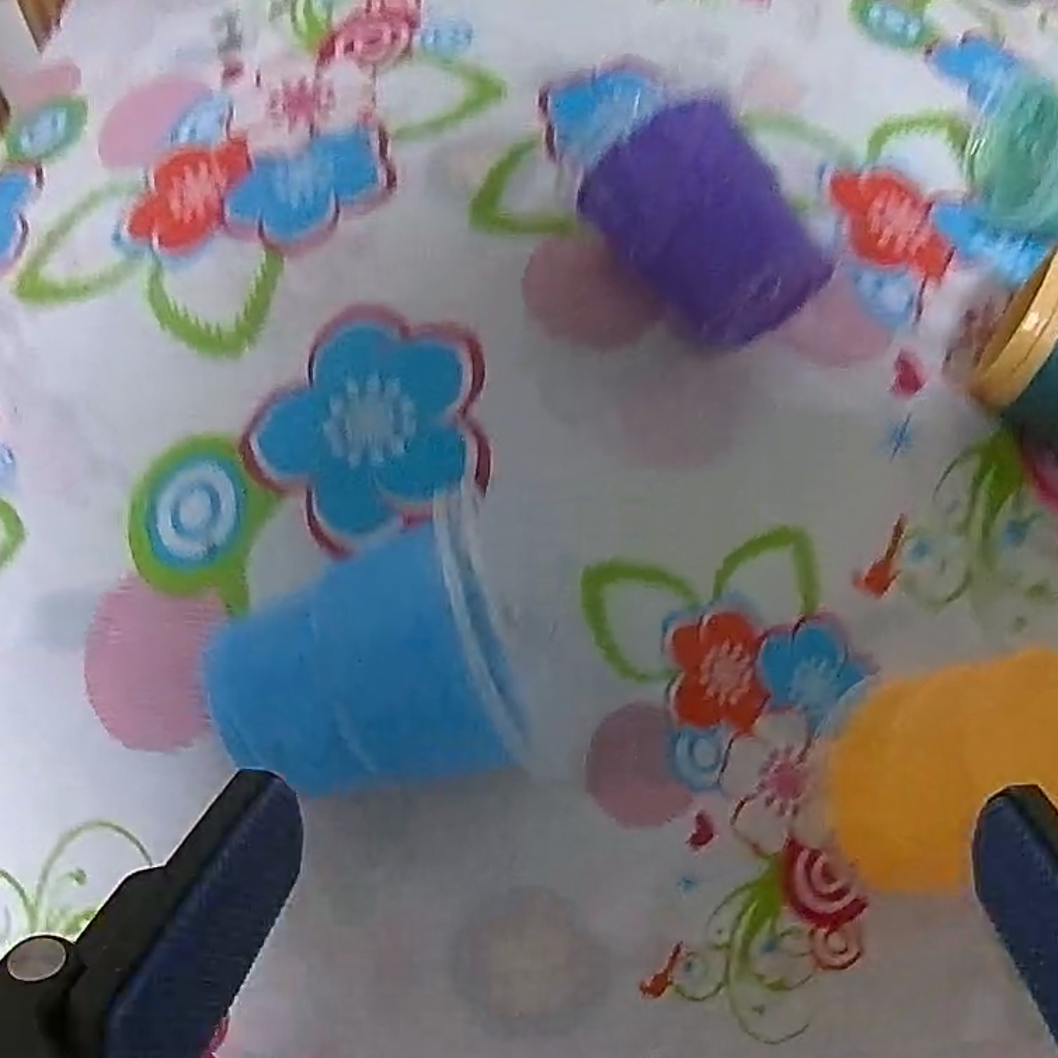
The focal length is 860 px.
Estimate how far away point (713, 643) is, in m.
0.265
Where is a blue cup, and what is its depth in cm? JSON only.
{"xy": [378, 677], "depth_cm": 18.9}
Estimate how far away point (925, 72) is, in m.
0.390
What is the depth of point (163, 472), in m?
0.267
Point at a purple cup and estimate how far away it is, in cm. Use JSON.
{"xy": [689, 208], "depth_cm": 26.0}
